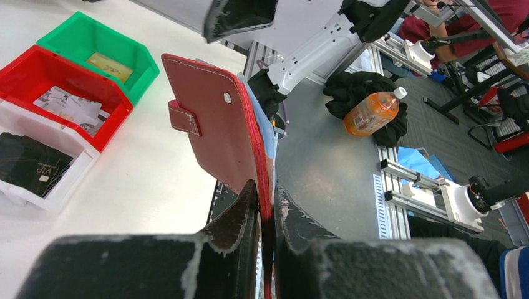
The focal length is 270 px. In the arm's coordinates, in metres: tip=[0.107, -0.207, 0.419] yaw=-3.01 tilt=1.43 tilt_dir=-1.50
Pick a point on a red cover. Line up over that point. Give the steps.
Red cover: at (212, 115)
Going straight down, the gripper lands at: (170, 270)
Offset right in the picture ≈ -0.031 m (measured parallel to the ground, though from here the point appears right of the landing spot)
Offset up in the picture ≈ 0.047 m
Picture right, in the arm's axes = (cos(yaw), sin(yaw)) = (cos(-3.01), sin(-3.01)) = (-0.991, -0.131)
Picture up, in the arm's axes = (-sin(yaw), cos(yaw)) = (0.131, -0.991)
Move = offset right × picture right + offset up × picture up = -0.031 × (-0.991, -0.131) + 0.047 × (0.131, -0.991) = (0.037, -0.043) m
Target = tip + move = (0.107, -0.207) + (0.037, -0.043) = (0.144, -0.250) m
Length of the move = √(0.037² + (-0.043)²) = 0.057 m
Lined up to begin with (within 0.02 m)? 0.057 ≥ 0.02, so no
